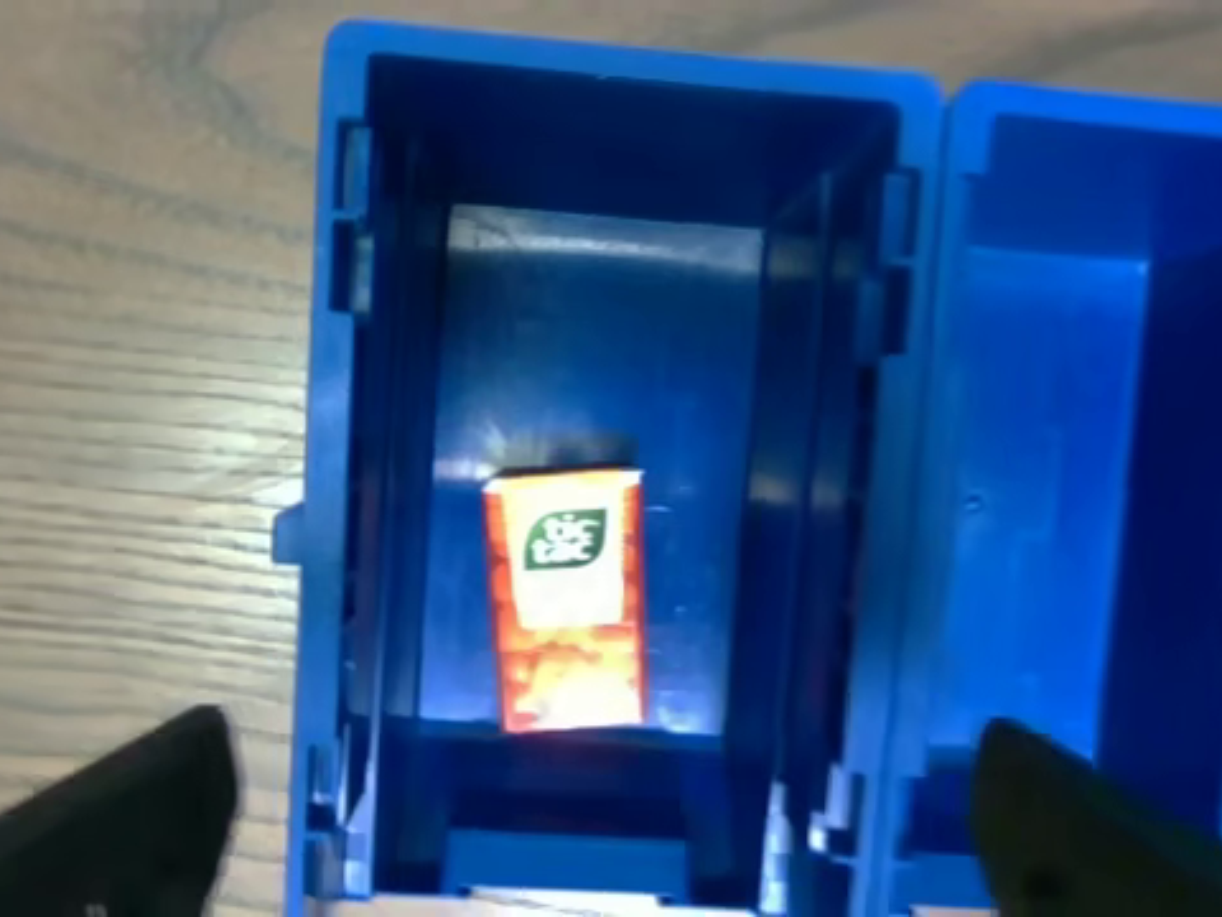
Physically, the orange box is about 6 cm in length.
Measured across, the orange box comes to 4 cm.
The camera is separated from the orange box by 19 cm.
